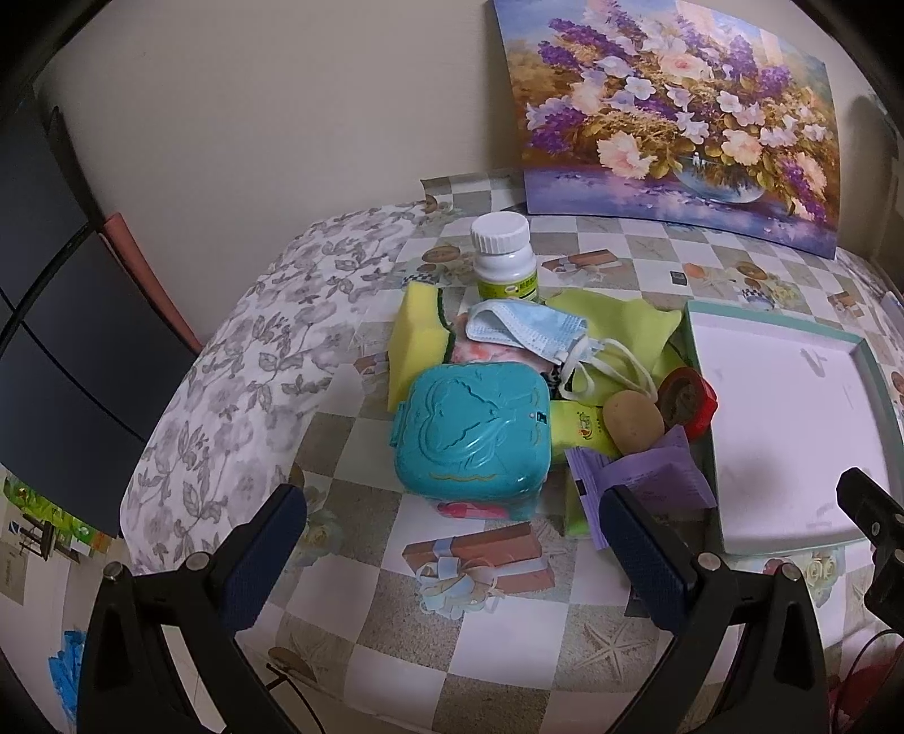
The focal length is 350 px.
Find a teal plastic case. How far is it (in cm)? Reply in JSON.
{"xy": [472, 427], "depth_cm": 17.6}
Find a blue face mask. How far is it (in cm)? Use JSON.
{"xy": [547, 332], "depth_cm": 22.1}
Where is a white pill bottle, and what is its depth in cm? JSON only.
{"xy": [500, 235], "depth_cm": 25.7}
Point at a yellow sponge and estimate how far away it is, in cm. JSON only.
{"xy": [418, 343], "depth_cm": 22.2}
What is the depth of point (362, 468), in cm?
27.6
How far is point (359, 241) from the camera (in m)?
0.534
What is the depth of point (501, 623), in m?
0.183
